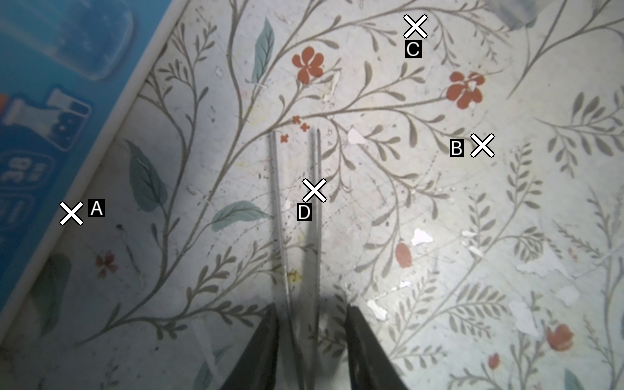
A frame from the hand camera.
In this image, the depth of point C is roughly 11cm.
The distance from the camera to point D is 10cm.
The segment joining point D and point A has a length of 10cm.
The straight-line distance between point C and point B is 6cm.
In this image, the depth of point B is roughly 10cm.
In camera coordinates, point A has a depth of 9cm.
